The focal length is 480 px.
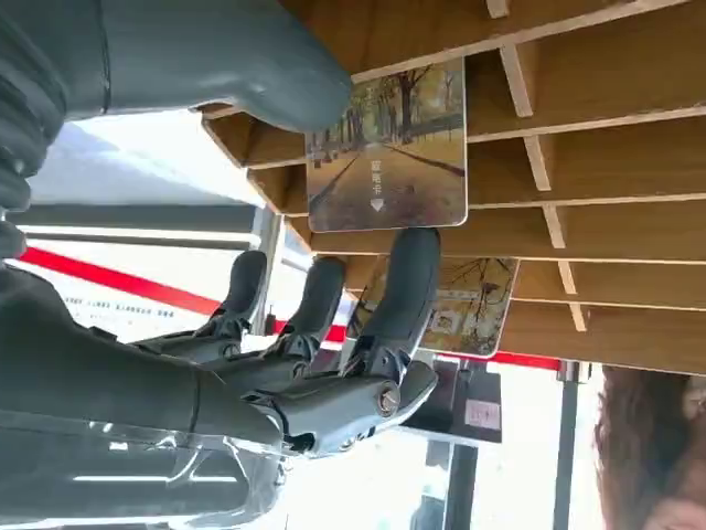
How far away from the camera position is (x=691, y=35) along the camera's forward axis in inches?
4.13

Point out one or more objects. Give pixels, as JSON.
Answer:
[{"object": "picture card", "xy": [389, 150]}]

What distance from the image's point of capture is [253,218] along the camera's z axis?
334.5 centimetres

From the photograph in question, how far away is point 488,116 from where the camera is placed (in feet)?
0.418

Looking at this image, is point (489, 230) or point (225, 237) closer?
point (489, 230)

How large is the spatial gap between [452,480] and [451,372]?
2412 millimetres

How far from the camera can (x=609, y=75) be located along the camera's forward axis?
113 millimetres

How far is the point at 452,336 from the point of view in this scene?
15.9 centimetres

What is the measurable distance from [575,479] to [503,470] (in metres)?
0.425

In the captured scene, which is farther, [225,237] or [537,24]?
[225,237]

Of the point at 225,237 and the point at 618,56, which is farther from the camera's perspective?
the point at 225,237

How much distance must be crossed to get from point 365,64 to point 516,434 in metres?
3.393

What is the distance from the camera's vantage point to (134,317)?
135.78 inches

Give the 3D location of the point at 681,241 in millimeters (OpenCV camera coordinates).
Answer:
(95, -7, 138)

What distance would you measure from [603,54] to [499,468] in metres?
3.413

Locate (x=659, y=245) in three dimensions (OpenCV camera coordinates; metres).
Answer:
(0.090, -0.006, 0.141)

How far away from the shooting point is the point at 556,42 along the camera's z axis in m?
0.120

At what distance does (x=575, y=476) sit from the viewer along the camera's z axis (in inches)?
115.52
